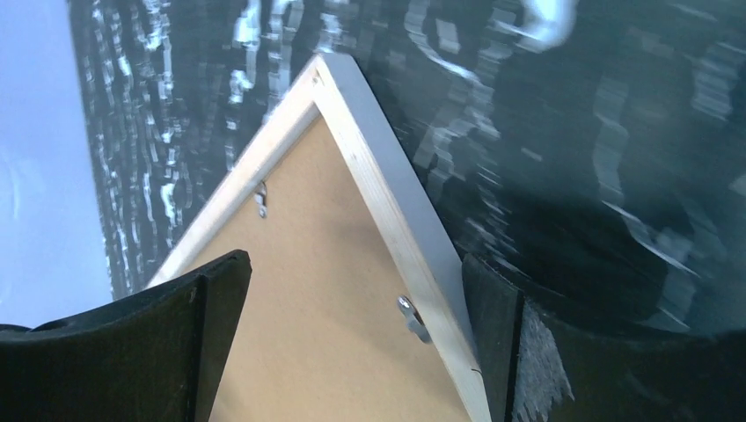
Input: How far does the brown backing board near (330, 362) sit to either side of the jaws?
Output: left by 1.8 cm
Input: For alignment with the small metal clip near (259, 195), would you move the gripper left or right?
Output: left
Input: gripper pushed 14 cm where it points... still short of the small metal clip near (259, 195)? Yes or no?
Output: no
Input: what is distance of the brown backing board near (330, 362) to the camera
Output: 22.7 cm
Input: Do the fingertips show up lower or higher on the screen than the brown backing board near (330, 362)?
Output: higher
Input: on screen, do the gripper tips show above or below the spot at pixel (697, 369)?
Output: above
